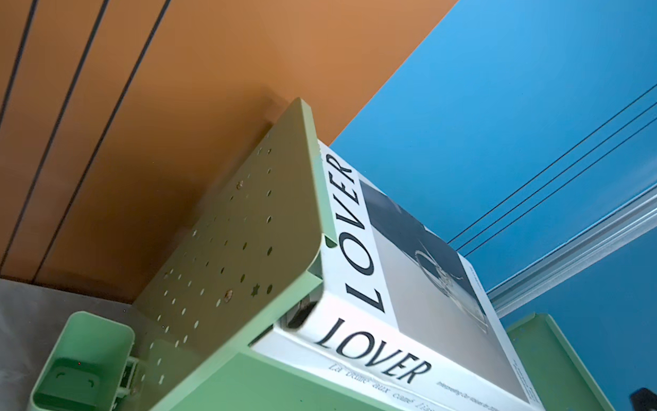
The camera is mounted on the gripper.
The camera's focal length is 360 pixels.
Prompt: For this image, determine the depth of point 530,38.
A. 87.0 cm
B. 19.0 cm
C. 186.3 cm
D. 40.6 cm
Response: D. 40.6 cm

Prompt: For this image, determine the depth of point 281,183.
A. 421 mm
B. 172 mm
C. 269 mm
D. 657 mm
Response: C. 269 mm

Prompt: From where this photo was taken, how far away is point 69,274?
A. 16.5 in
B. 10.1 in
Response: A. 16.5 in

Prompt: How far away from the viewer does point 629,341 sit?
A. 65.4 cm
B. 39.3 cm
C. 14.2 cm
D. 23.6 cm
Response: A. 65.4 cm

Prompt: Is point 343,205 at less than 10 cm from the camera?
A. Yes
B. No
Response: B. No

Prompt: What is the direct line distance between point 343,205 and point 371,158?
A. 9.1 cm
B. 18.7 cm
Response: B. 18.7 cm

